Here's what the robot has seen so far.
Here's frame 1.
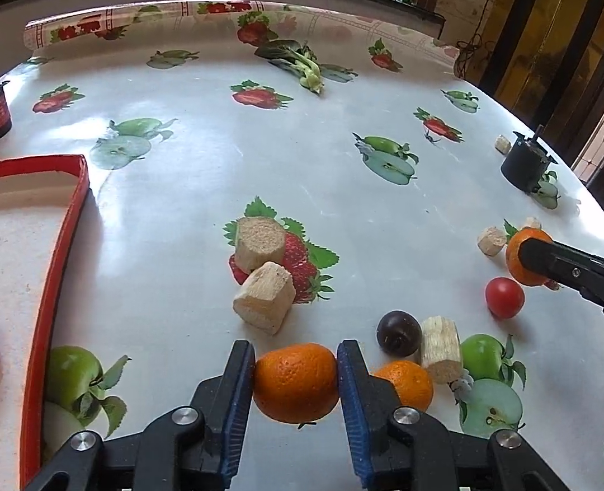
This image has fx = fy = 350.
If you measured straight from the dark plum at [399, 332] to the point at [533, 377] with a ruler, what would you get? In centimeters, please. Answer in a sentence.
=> A string stretched from the dark plum at [399, 332] to the point at [533, 377] would measure 13.4 centimeters.
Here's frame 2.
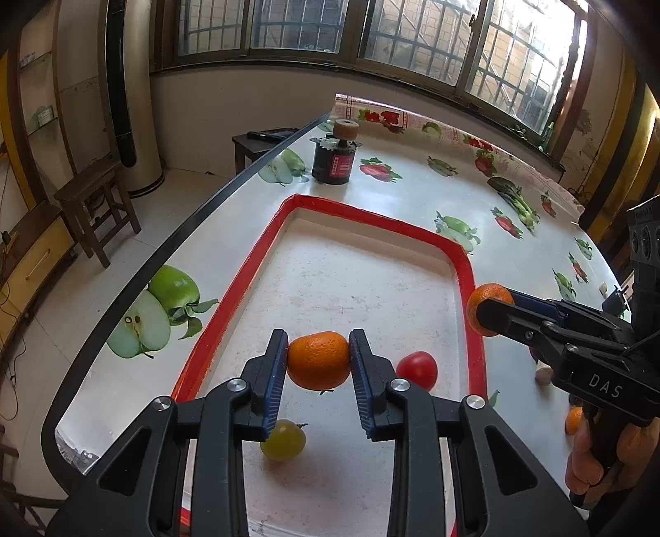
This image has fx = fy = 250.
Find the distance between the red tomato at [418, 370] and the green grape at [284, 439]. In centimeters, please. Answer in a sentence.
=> The green grape at [284, 439] lies at a distance from the red tomato at [418, 370] of about 9.9 centimeters.
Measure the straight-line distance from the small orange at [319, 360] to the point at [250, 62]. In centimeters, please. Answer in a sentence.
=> Measured point to point, the small orange at [319, 360] and the point at [250, 62] are 160.6 centimeters apart.
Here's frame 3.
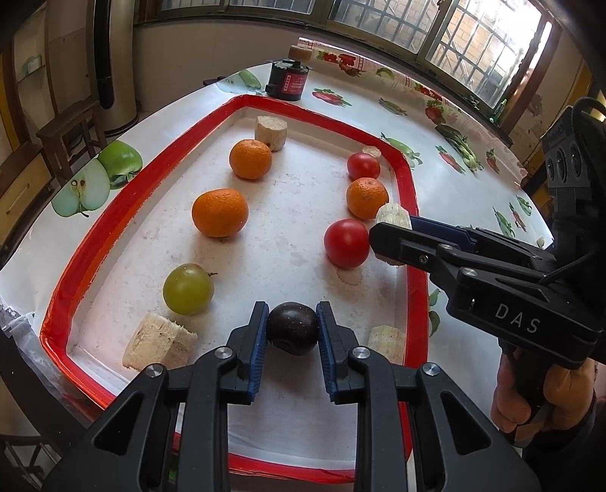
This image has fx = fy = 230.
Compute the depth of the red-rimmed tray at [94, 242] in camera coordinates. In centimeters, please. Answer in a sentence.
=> The red-rimmed tray at [94, 242] appears at a camera distance of 10.2 centimeters.
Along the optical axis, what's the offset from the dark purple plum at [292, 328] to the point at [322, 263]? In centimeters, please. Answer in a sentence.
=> Compared with the dark purple plum at [292, 328], the point at [322, 263] is farther from the lens by 5.4 centimeters.
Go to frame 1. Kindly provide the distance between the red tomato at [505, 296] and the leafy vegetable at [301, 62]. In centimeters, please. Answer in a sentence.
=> The real-world distance between the red tomato at [505, 296] and the leafy vegetable at [301, 62] is approximately 42.4 centimeters.
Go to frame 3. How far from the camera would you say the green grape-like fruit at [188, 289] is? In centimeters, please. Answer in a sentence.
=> By my estimate, the green grape-like fruit at [188, 289] is 10.7 centimeters from the camera.
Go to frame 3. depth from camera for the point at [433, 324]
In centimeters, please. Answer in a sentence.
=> The point at [433, 324] sits 15.7 centimeters from the camera.
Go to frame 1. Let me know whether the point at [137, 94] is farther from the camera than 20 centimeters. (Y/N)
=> Y
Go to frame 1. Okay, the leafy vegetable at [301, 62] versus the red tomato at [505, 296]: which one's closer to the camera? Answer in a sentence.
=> Comparing the leafy vegetable at [301, 62] with the red tomato at [505, 296], the nearer to the camera is the red tomato.
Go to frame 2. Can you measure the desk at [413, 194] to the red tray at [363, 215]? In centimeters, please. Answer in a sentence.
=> Measured in 3D, the distance from the desk at [413, 194] to the red tray at [363, 215] is 15.9 centimeters.
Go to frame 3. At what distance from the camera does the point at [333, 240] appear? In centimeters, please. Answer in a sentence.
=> The estimated depth of the point at [333, 240] from the camera is 14.8 centimeters.
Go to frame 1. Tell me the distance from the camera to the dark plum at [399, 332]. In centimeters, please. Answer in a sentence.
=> The camera sees the dark plum at [399, 332] at a depth of 18.8 centimeters.
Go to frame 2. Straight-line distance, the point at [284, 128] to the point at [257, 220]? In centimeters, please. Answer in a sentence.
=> The Euclidean distance from the point at [284, 128] to the point at [257, 220] measures 133.1 centimeters.
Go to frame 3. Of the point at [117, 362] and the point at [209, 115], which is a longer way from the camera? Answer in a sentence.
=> Of the point at [117, 362] and the point at [209, 115], the more distant from the viewpoint is the point at [209, 115].
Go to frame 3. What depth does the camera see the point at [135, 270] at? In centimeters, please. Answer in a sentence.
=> The estimated depth of the point at [135, 270] from the camera is 12.4 centimeters.
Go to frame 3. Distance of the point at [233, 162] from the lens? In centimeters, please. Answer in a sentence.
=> The estimated depth of the point at [233, 162] from the camera is 17.2 centimeters.
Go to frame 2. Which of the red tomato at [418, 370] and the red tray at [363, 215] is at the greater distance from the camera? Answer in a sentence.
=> Comparing how far the red tomato at [418, 370] and the red tray at [363, 215] are from the camera, the farther is the red tray.
